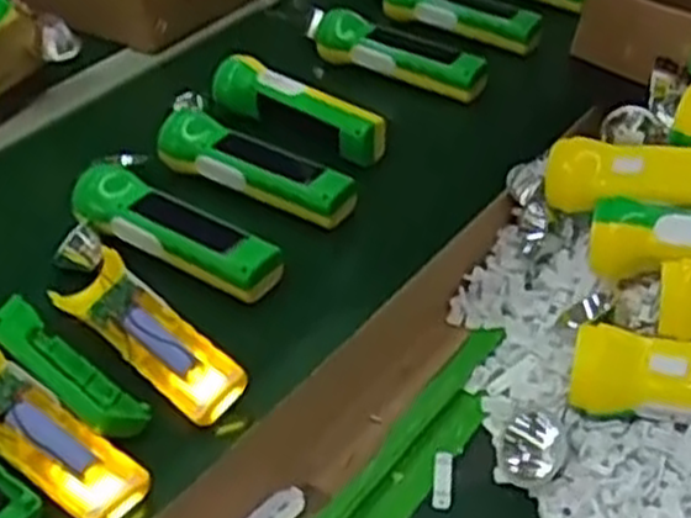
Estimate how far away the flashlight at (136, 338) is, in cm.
63.2
